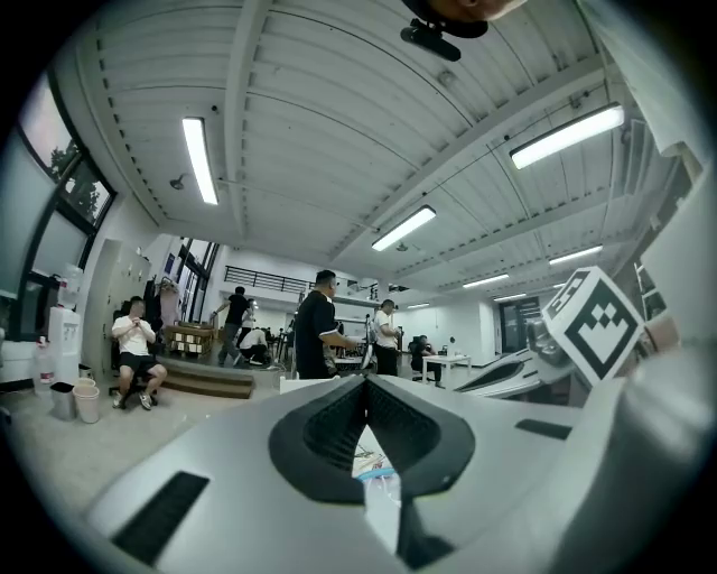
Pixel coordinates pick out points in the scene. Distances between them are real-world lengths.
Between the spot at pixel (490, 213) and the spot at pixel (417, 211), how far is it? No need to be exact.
Approx. 130 centimeters
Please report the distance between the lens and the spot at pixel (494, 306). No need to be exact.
Approx. 477 centimeters
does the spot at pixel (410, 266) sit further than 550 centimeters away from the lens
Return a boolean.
False
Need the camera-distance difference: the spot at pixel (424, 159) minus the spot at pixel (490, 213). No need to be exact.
Approx. -59 centimeters
